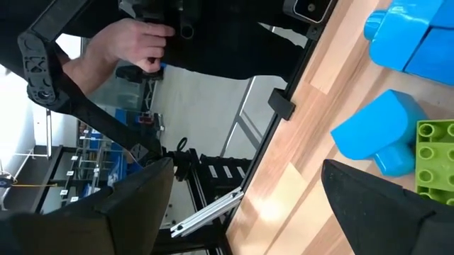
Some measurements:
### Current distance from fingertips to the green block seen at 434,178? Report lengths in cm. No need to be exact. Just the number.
14

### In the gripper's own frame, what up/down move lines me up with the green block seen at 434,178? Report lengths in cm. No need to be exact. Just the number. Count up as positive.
-3

